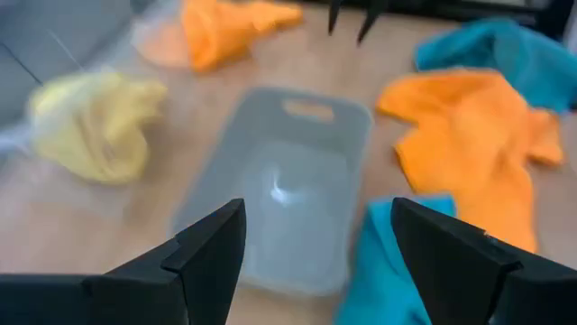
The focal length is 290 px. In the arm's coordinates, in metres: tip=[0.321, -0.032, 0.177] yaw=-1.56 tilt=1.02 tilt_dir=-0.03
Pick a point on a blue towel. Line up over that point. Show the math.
Blue towel: at (381, 301)
Spot straight below the gripper: (290, 321)
Gap right in the picture ≈ 0.070 m
Gap up in the picture ≈ 0.005 m
Picture right, in the arm's axes = (cos(yaw), sin(yaw)) = (cos(-1.56), sin(-1.56)) = (0.011, -1.000)
Picture up, in the arm's axes = (-sin(yaw), cos(yaw)) = (1.000, 0.011)
Move = gap right · picture right + gap up · picture up = 0.070 · (0.011, -1.000) + 0.005 · (1.000, 0.011) = (0.006, -0.070) m
Goal = tip + move = (0.321, -0.032) + (0.006, -0.070) = (0.327, -0.102) m
Distance to move = √(0.006² + (-0.070)²) = 0.070 m
Lined up before moving (within 0.02 m)? 0.070 ≥ 0.02, so no
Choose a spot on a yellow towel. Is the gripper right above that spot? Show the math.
Yellow towel: at (93, 141)
Spot straight below the gripper: (290, 321)
Gap right in the picture ≈ -0.211 m
Gap up in the picture ≈ 0.158 m
Picture right, in the arm's axes = (cos(yaw), sin(yaw)) = (cos(-1.56), sin(-1.56)) = (0.011, -1.000)
Picture up, in the arm's axes = (-sin(yaw), cos(yaw)) = (1.000, 0.011)
Move = gap right · picture right + gap up · picture up = -0.211 · (0.011, -1.000) + 0.158 · (1.000, 0.011) = (0.156, 0.213) m
Goal = tip + move = (0.321, -0.032) + (0.156, 0.213) = (0.477, 0.181) m
Distance to move = √(0.156² + 0.213²) = 0.264 m
Lined up (within 0.02 m)? 0.264 ≥ 0.02, so no
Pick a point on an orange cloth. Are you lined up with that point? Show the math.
Orange cloth: at (471, 143)
Spot straight below the gripper: (290, 321)
Gap right in the picture ≈ 0.203 m
Gap up in the picture ≈ 0.169 m
Picture right, in the arm's axes = (cos(yaw), sin(yaw)) = (cos(-1.56), sin(-1.56)) = (0.011, -1.000)
Picture up, in the arm's axes = (-sin(yaw), cos(yaw)) = (1.000, 0.011)
Move = gap right · picture right + gap up · picture up = 0.203 · (0.011, -1.000) + 0.169 · (1.000, 0.011) = (0.171, -0.201) m
Goal = tip + move = (0.321, -0.032) + (0.171, -0.201) = (0.492, -0.233) m
Distance to move = √(0.171² + (-0.201)²) = 0.264 m
Lined up (within 0.02 m)? 0.264 ≥ 0.02, so no
